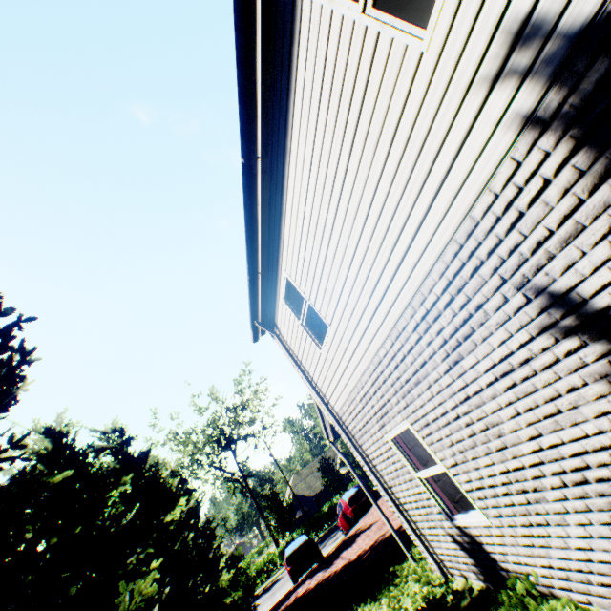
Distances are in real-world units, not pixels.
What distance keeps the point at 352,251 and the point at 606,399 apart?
283cm

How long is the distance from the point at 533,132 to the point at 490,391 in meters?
2.38

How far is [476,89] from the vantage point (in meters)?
2.18

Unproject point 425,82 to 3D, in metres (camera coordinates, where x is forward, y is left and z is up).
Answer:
(2.46, -0.96, 1.79)

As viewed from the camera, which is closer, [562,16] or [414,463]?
[562,16]

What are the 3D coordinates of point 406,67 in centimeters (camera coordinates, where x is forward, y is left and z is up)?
(253, -84, 198)

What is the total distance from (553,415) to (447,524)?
11.3 ft

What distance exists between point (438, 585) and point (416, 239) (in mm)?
6427

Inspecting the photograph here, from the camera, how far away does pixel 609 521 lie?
8.73ft

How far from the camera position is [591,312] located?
2.15 m

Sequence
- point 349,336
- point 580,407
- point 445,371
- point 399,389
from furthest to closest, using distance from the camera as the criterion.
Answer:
point 349,336 > point 399,389 > point 445,371 > point 580,407

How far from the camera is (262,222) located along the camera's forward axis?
231 inches

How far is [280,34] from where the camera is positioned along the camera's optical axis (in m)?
3.60

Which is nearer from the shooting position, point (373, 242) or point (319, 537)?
point (373, 242)

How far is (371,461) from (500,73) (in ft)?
21.6

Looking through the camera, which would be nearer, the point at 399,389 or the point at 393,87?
the point at 393,87

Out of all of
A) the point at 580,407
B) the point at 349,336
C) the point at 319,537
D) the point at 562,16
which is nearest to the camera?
the point at 562,16

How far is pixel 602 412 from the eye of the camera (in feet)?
7.72

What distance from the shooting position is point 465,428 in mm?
3691

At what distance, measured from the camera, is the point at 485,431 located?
344 centimetres

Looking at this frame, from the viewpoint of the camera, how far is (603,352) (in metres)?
2.19

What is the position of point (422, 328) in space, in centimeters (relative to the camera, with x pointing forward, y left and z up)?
(362, -138, -28)

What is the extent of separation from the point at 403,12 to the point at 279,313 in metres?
5.81
